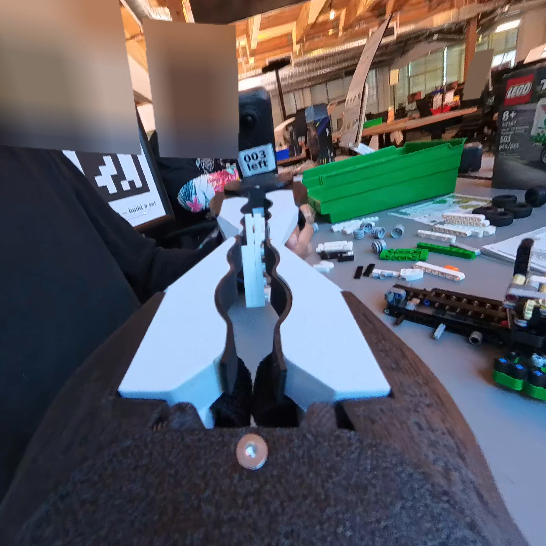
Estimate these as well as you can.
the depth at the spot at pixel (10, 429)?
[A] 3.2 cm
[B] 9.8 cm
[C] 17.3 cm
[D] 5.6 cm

C

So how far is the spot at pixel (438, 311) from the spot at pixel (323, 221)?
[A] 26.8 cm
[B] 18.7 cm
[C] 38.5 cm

C

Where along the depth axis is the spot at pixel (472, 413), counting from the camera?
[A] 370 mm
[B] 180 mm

B

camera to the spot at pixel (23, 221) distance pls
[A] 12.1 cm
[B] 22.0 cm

B

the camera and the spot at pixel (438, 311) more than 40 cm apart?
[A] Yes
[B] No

B

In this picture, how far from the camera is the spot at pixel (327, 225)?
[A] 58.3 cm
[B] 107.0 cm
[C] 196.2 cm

A

